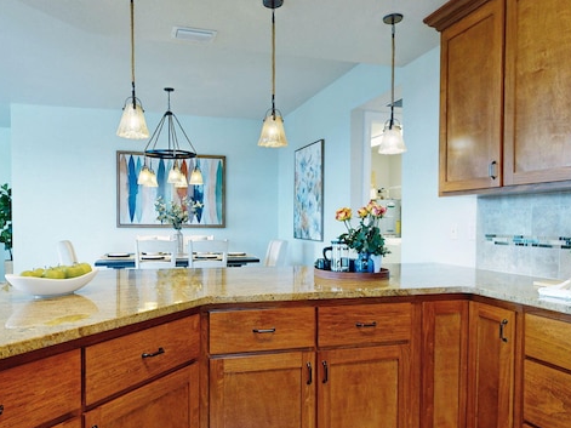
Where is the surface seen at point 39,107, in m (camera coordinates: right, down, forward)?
(-3.03, -1.31, 5.30)

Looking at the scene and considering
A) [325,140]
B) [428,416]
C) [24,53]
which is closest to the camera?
[428,416]

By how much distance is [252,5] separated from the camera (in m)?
2.33

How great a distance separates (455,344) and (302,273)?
82 cm

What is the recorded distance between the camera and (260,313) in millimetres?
1772

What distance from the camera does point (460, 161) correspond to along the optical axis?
245 cm

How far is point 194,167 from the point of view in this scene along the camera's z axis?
19.0ft

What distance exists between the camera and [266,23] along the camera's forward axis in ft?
8.33

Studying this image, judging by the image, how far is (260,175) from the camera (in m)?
6.22

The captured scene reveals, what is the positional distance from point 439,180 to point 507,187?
1.53ft

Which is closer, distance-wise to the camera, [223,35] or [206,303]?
[206,303]

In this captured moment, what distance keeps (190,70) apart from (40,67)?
4.50ft

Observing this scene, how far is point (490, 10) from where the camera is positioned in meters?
2.24

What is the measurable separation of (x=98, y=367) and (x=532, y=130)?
78.1 inches

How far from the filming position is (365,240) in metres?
2.30

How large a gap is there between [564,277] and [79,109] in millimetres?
5337

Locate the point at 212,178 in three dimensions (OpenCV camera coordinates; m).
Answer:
(-1.00, -0.47, 5.98)

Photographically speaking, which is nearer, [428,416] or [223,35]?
[428,416]

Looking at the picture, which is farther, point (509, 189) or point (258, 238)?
point (258, 238)

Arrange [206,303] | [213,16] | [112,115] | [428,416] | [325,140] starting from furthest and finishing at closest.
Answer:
[112,115] > [325,140] > [213,16] > [428,416] > [206,303]

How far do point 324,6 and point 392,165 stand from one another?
262 inches

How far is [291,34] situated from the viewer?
105 inches

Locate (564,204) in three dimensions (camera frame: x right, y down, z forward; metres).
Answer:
(1.34, -0.04, 2.24)
